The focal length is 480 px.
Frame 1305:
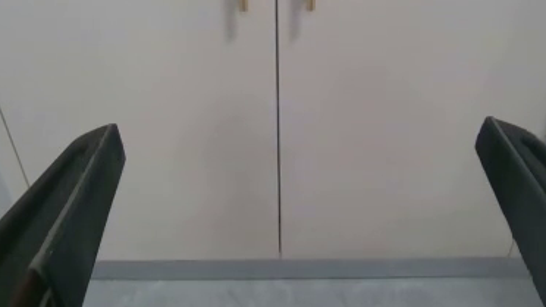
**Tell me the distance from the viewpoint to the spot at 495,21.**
61.0 cm.

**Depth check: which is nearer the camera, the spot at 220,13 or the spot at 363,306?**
The spot at 220,13.

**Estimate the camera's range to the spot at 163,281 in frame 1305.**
94.3 cm.

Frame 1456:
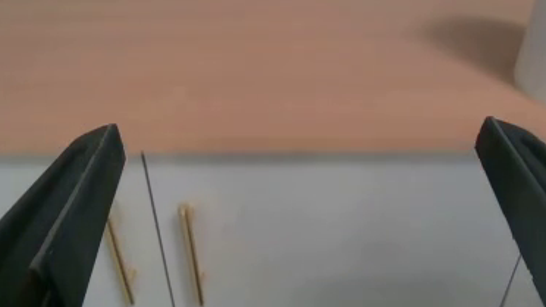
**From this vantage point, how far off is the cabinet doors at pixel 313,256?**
52.2 cm.

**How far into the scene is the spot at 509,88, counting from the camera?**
48.7 cm.

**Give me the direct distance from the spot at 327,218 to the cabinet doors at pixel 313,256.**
6.0 cm.

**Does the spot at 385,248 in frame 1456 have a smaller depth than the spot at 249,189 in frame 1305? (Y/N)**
Y.

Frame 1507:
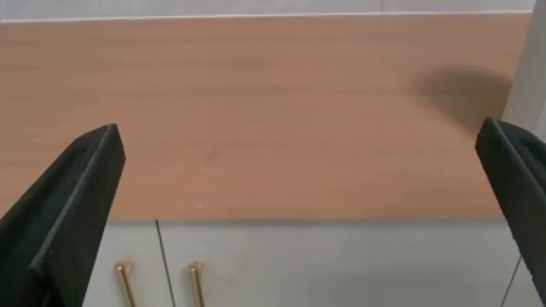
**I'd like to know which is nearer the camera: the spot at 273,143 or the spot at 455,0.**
The spot at 273,143.

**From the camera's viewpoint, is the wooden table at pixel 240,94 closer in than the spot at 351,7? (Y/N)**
Y.

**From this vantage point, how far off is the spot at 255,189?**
48.6 cm.

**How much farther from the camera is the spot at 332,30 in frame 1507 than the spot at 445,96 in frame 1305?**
20.5 cm.

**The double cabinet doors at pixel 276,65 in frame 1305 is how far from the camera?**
63.8 cm.

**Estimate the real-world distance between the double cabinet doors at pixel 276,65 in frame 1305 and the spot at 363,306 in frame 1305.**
52.0 cm.

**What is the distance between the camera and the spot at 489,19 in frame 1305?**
60.9 cm.

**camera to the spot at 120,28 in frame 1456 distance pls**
66.0 cm.

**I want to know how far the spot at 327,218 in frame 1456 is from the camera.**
48.7 cm.

